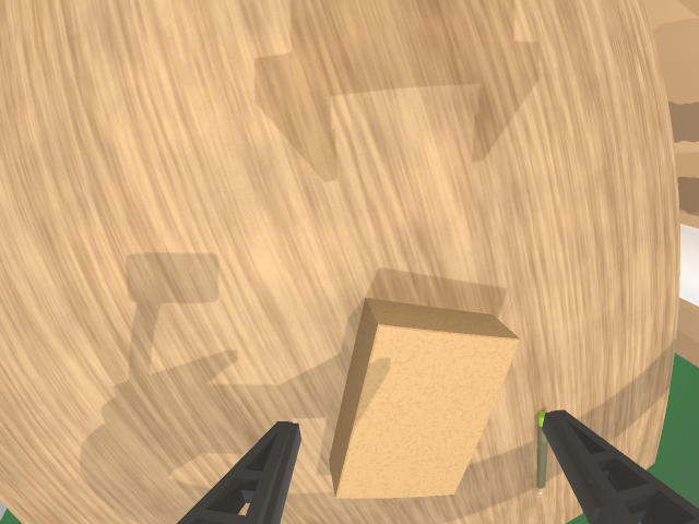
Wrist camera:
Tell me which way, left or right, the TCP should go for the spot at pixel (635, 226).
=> Right.
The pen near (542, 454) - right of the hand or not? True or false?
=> True.
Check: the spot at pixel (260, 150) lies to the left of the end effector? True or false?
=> True.
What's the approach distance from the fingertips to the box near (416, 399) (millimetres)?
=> 102 millimetres.
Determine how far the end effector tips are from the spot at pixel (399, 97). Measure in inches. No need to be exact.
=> 7 inches.
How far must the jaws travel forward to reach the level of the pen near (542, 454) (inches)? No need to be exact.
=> 7 inches.
